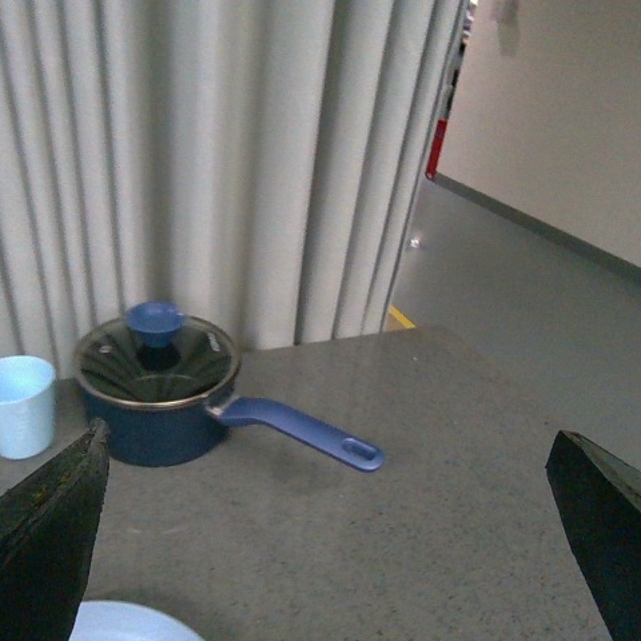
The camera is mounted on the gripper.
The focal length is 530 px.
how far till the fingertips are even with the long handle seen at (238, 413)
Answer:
31.5 cm
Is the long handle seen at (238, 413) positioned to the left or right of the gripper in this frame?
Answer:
left
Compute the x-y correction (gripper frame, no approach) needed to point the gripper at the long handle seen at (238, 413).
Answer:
5.0 cm left, 25.0 cm down
